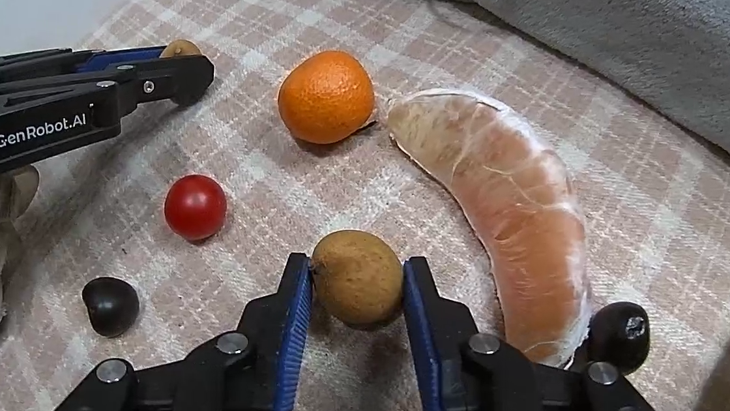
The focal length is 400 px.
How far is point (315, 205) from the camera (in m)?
0.152
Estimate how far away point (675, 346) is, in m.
0.098
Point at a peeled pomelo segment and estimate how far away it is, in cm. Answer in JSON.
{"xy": [510, 182], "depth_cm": 12.1}
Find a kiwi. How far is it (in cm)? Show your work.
Position in the image: (357, 273)
Opposite edges: (356, 230), (356, 327)
Size in pixels = 327 - 230 = 97 px
Actual size ~ 2.9 cm
Distance from the camera = focal length * actual size / size in pixels = 400 * 2.9 / 97 = 12.0 cm
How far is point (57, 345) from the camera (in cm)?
13.4
